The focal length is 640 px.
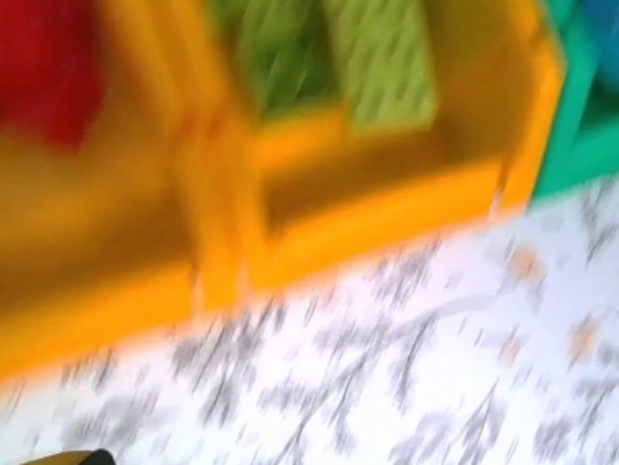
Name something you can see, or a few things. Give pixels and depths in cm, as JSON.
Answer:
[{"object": "lime legos", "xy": [375, 31], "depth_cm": 22.5}]

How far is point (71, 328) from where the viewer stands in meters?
0.215

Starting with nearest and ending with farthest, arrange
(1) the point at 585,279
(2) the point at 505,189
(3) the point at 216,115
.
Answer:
(3) the point at 216,115, (2) the point at 505,189, (1) the point at 585,279

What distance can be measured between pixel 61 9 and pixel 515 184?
17.4 cm

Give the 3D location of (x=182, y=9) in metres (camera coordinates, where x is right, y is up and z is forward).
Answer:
(-0.036, 0.064, 0.190)

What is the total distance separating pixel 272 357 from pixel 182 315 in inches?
1.90

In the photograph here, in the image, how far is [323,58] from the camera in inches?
9.63

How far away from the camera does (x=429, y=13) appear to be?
0.251m

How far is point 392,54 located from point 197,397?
14.9 centimetres

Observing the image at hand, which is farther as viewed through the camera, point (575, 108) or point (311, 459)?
point (311, 459)

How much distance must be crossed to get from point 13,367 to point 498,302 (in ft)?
0.631

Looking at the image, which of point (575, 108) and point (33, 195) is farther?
point (33, 195)

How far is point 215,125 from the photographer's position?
19.5 centimetres

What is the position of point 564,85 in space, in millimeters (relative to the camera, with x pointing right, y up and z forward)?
(88, 51, 214)

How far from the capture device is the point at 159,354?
0.831 feet

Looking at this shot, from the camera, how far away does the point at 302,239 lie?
226 millimetres

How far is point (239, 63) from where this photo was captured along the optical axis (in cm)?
24.8

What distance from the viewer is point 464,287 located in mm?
279
